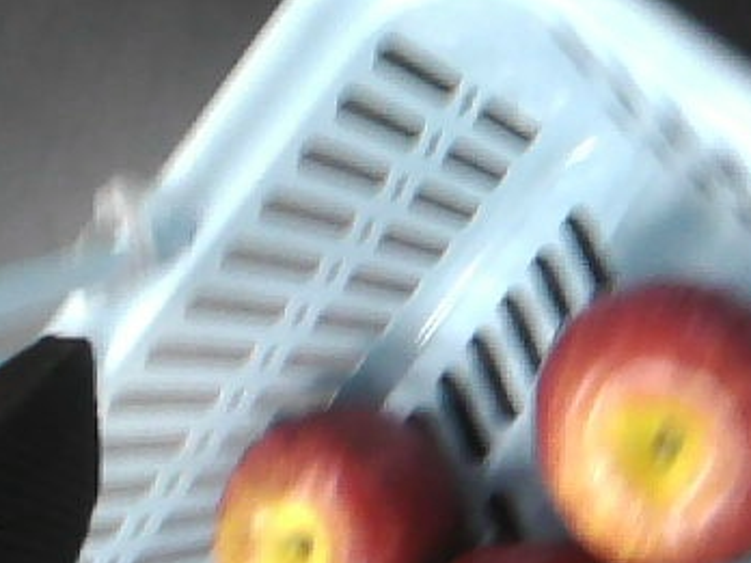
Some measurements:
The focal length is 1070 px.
**Question:** Determine how far the end effector tips are from the dark apple at x=672, y=413. Use centimeters. Reply in plain English.
**Answer:** Straight-line range from the fingertips to the dark apple at x=672, y=413: 18.3 centimeters.

**Question:** How far ahead of the fingertips, along the gripper's axis, is the basket at x=469, y=134? Use centimeters. Answer in a sentence.
**Answer:** Along where the gripper points, the separation between its tips and the basket at x=469, y=134 is 18.8 centimeters.

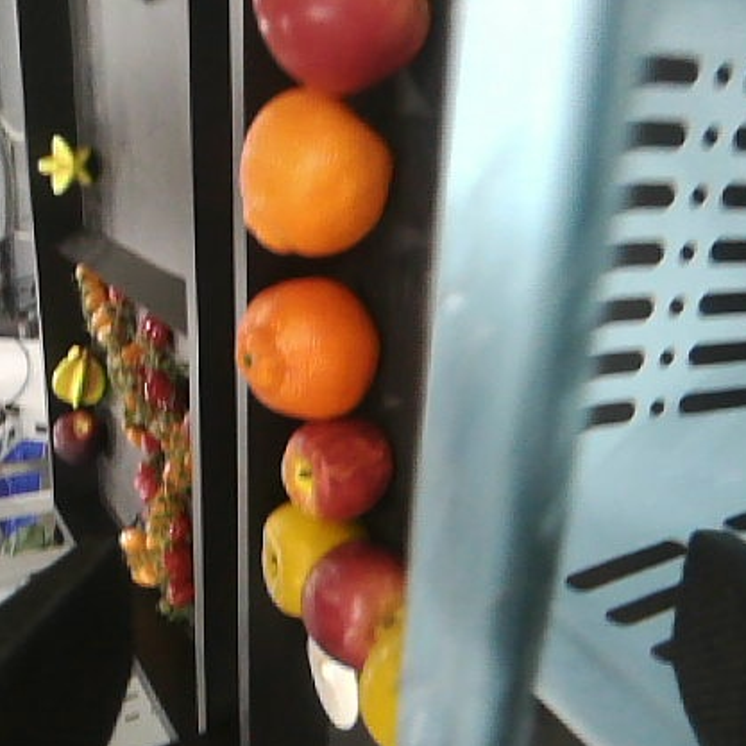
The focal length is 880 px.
**Question:** Determine how far the end effector tips are from the dark apple at x=353, y=589. Use centimeters. Reply in plain English.
**Answer:** Straight-line range from the fingertips to the dark apple at x=353, y=589: 43.0 centimeters.

**Question:** How far ahead of the fingertips, along the gripper's axis, is the orange fruit at x=313, y=161? Use centimeters. Answer in a sentence.
**Answer:** Along where the gripper points, the separation between its tips and the orange fruit at x=313, y=161 is 40.6 centimeters.

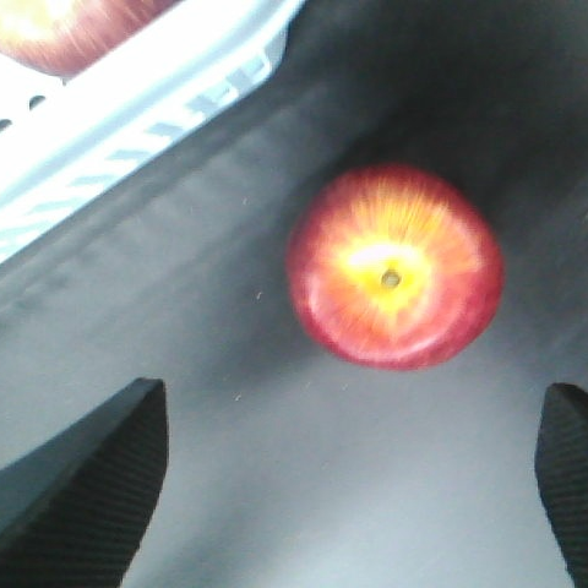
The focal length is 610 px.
**Question:** Determine how far the end effector tips are from the dark apple at x=396, y=262. Use centimeters. Reply in plain English.
**Answer:** Straight-line range from the fingertips to the dark apple at x=396, y=262: 9.3 centimeters.

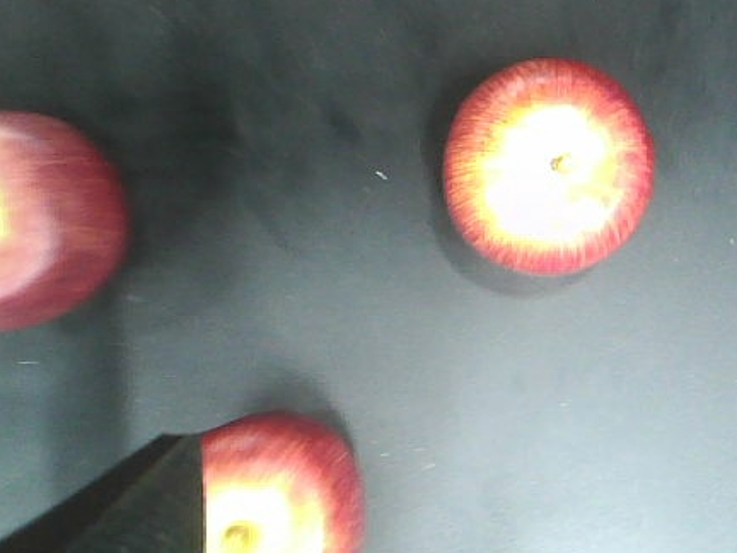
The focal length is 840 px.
**Question:** Determine how far the end effector tips are from the streaked apple at x=548, y=152. Use centimeters. Reply in plain English.
**Answer:** Straight-line range from the fingertips to the streaked apple at x=548, y=152: 19.0 centimeters.

